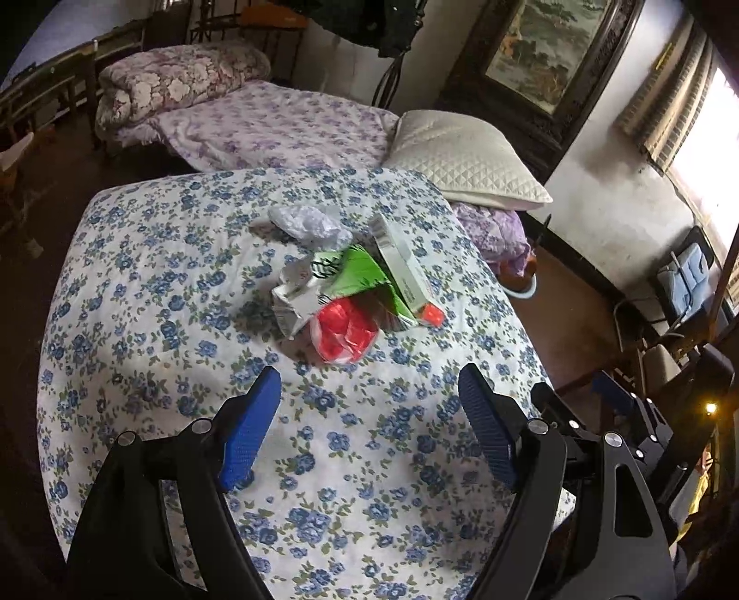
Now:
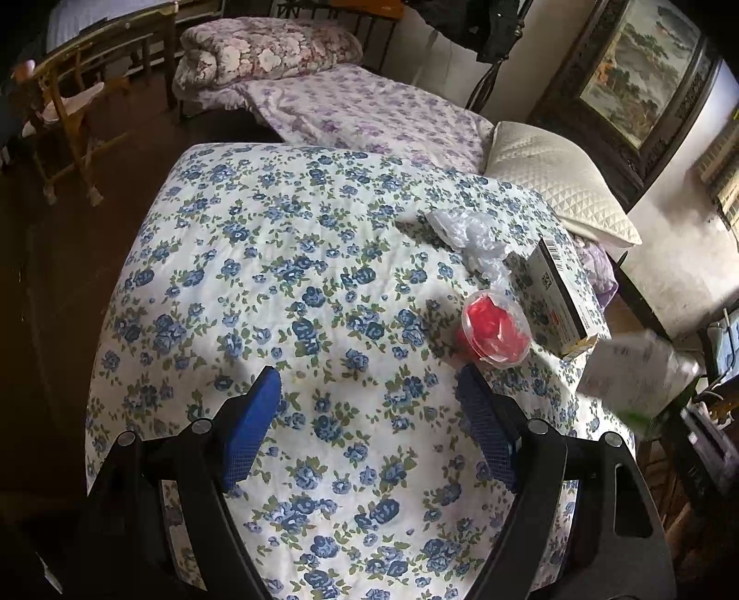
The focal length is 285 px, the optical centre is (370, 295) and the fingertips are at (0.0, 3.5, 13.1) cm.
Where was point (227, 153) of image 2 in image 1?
[120, 196]
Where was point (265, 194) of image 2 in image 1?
[146, 226]
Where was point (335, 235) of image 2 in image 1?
[195, 250]
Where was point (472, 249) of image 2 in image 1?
[314, 238]
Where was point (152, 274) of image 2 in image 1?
[69, 306]
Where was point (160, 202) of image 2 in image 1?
[72, 247]
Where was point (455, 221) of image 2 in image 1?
[288, 216]
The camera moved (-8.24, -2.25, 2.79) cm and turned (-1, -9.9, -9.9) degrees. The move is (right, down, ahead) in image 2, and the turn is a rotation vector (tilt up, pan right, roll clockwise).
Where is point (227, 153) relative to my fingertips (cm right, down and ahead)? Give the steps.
Same point in image 1: (120, 196)
Lens distortion: too large to triangulate
Depth ~ 23.8 cm
Right of the camera ~ -14.5 cm
Down from the camera ~ -14.4 cm
Offset = (right, down, depth) - fingertips = (-14.5, -14.4, 23.8) - (0.0, 3.5, 13.1) = (-14.5, -17.9, 10.7) cm
Between the fingers? no
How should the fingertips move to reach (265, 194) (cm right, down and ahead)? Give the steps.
Same point in image 1: (146, 226)
Lens distortion: too large to triangulate
Depth ~ 22.6 cm
Right of the camera ~ -9.1 cm
Down from the camera ~ -8.8 cm
Offset = (right, down, depth) - fingertips = (-9.1, -8.8, 22.6) - (0.0, 3.5, 13.1) = (-9.1, -12.3, 9.5) cm
Between the fingers? no
